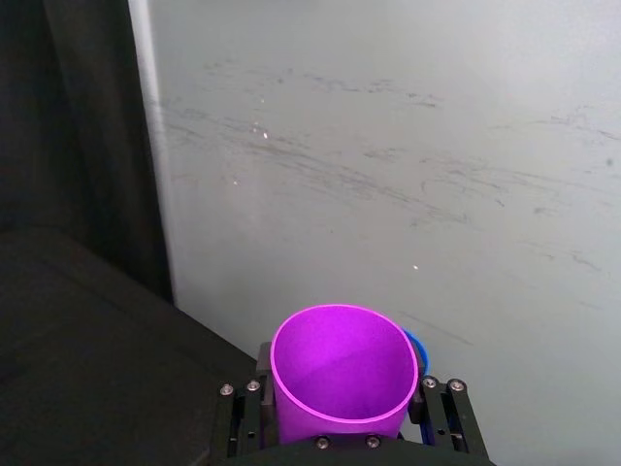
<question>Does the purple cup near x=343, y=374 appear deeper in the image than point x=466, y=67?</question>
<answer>no</answer>
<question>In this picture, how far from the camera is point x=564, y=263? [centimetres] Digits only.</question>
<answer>45.0</answer>
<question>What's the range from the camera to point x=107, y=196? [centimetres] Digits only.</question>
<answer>82.8</answer>
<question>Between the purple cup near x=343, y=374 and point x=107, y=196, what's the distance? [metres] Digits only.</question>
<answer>0.813</answer>
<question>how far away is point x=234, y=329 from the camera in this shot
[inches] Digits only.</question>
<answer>38.4</answer>
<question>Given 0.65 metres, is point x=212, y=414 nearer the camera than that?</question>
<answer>yes</answer>
